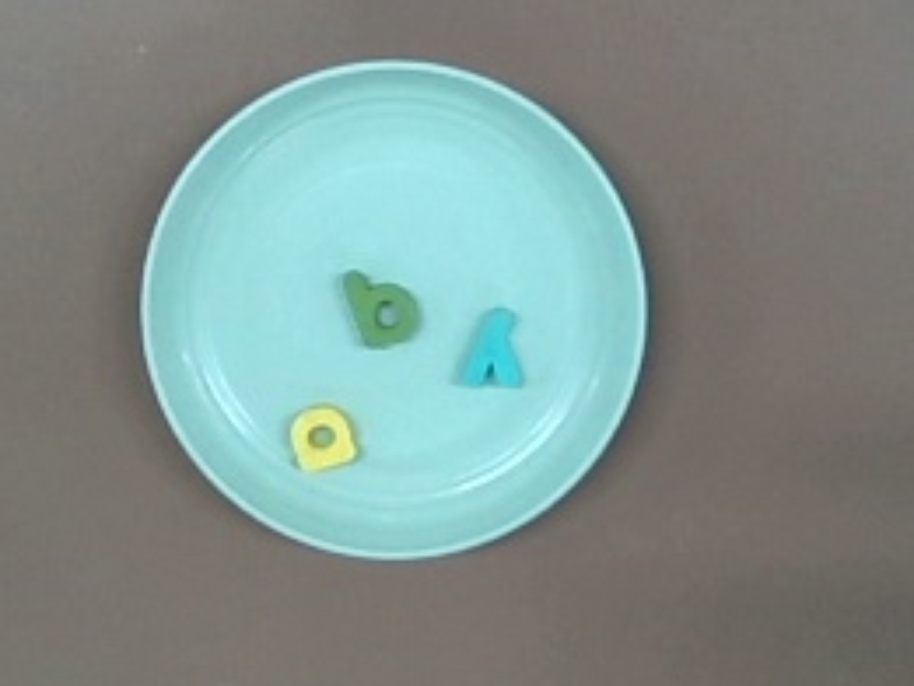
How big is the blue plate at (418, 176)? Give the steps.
True size ~ 19.8 cm
Edge pixels: (145, 311), (646, 311)
Size in the image = 646 - 145 = 501 px
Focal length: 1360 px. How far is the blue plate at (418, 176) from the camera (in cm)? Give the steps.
Distance from the camera = focal length * true size / size in the image = 1360 * 19.8 / 501 = 53.7 cm
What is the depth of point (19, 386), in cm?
56.8
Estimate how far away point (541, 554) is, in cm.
57.2
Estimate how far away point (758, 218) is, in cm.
55.2
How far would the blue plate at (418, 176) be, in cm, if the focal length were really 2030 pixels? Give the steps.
Distance from the camera = focal length * true size / size in the image = 2030 * 19.8 / 501 = 80.2 cm
